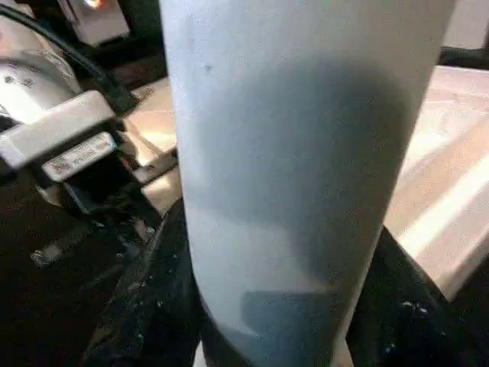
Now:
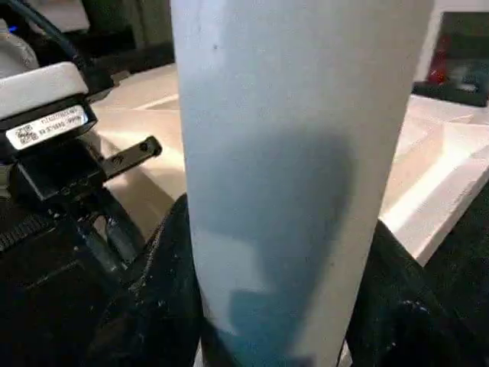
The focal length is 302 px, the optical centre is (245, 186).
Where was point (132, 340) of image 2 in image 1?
on the gripper
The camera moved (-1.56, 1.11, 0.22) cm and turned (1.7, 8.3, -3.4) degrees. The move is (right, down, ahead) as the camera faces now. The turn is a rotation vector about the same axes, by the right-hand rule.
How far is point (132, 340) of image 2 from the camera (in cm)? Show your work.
Match in image 1: it moves with the camera, so can't triangulate
Depth by eye ≈ 5.4 cm
